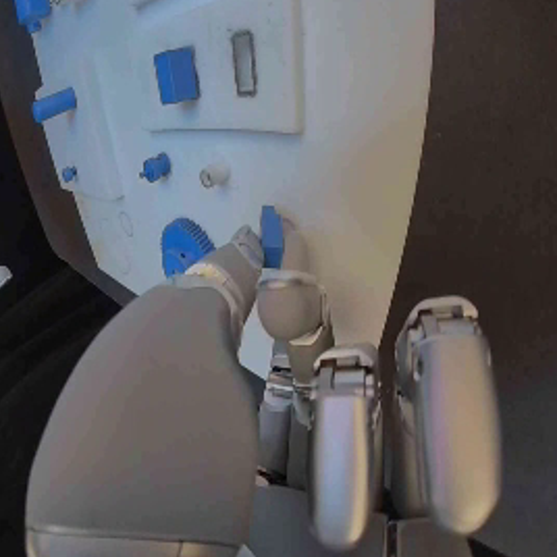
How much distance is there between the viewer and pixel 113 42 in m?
0.15

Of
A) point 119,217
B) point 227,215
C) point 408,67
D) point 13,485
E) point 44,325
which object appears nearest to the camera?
point 408,67

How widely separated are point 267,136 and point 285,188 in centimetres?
2.5

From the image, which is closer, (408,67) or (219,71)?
(408,67)

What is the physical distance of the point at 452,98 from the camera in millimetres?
101

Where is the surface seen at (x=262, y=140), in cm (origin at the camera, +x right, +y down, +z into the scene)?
(-0.7, -6.1, 15.0)

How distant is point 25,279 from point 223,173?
1.00 meters

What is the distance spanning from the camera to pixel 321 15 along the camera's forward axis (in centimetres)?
10.2

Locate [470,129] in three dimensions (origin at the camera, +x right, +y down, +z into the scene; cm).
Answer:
(8.3, -5.2, 10.3)

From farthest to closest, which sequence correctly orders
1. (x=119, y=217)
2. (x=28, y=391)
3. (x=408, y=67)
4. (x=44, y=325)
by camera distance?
(x=44, y=325), (x=28, y=391), (x=119, y=217), (x=408, y=67)

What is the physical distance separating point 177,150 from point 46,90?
20.0cm

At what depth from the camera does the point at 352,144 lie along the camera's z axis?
130 mm

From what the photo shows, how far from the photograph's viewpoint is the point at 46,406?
0.54 metres

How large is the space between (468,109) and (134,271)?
298mm

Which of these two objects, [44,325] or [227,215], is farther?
[44,325]

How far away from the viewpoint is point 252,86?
13.1 centimetres

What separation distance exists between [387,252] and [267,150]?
0.254 feet

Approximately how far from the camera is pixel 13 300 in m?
0.71

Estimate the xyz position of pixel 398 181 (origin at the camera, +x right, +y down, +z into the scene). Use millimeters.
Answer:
(57, -37, 127)

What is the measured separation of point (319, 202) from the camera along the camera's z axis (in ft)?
0.50

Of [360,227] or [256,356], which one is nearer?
[360,227]

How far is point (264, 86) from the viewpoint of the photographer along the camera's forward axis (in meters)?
0.13

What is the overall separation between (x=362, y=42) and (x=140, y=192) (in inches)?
7.45
